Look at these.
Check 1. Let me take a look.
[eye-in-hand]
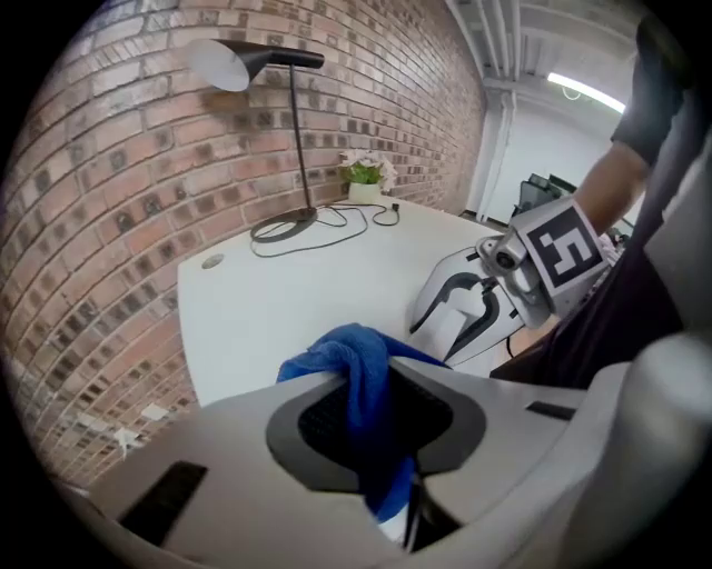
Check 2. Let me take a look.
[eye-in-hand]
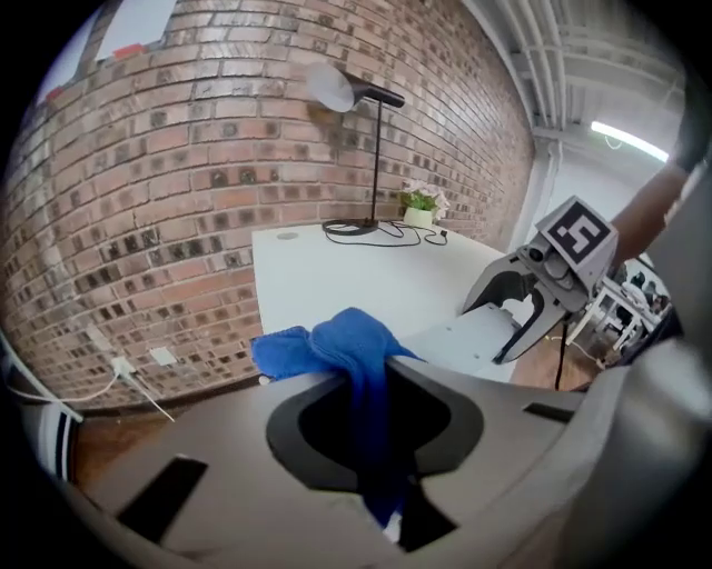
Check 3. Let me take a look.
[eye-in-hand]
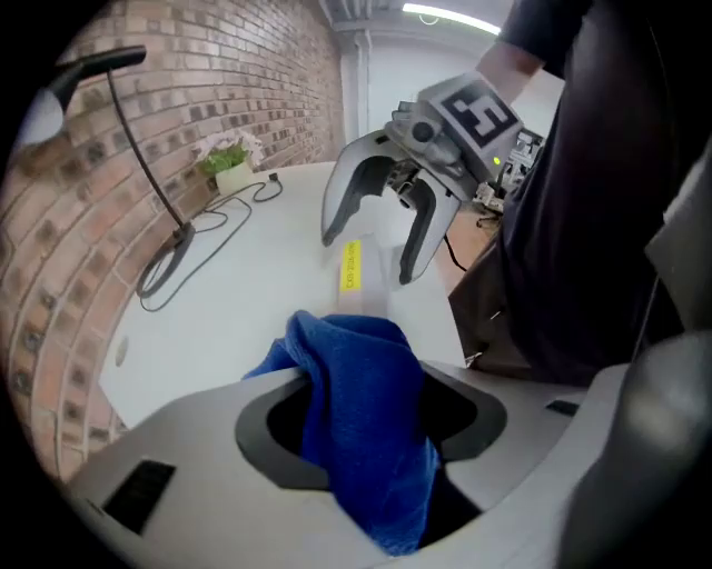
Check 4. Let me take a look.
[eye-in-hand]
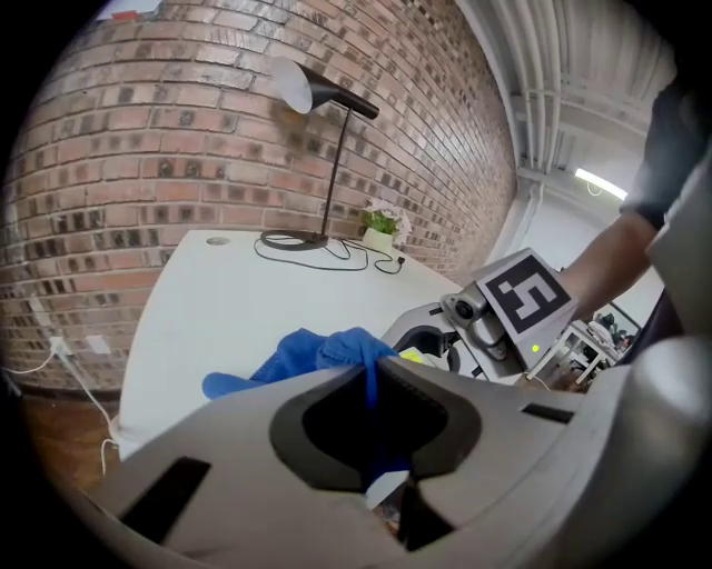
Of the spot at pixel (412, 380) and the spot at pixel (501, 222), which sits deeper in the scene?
The spot at pixel (501, 222).
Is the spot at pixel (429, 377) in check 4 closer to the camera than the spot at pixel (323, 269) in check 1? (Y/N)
Y.
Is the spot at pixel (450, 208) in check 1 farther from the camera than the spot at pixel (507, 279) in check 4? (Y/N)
Y.
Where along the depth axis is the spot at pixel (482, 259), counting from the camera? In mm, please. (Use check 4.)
2614 mm.
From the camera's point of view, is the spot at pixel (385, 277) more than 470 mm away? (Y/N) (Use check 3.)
N.
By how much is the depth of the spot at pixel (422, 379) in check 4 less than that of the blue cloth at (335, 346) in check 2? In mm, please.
28 mm.
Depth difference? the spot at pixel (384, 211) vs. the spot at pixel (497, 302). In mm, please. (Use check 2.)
468 mm.
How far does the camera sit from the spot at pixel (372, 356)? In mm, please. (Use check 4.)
109 mm.
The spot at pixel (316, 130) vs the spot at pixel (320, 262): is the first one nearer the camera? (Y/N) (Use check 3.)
N.
